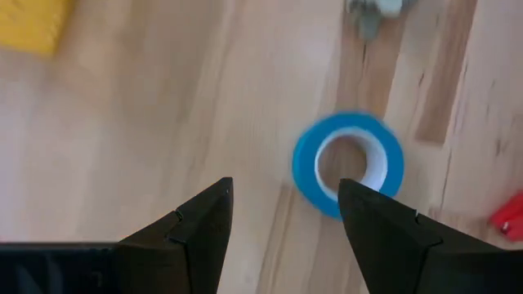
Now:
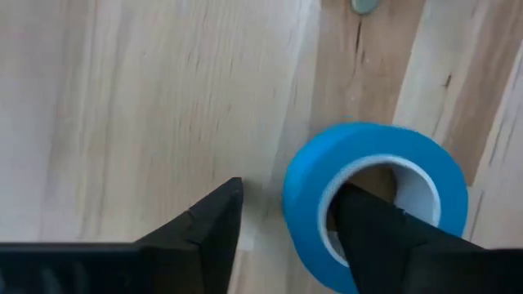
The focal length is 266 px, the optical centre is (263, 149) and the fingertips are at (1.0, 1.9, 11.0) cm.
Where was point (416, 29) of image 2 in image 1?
[399, 46]
